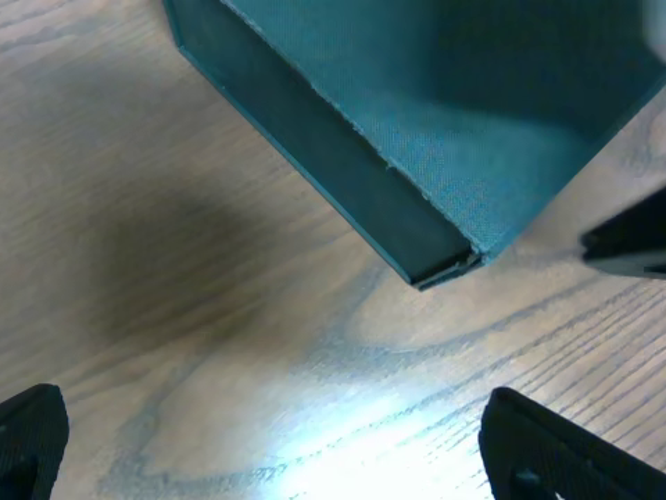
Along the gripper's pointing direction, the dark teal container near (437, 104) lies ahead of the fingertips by 3 in.
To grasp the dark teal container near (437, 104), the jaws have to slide right.
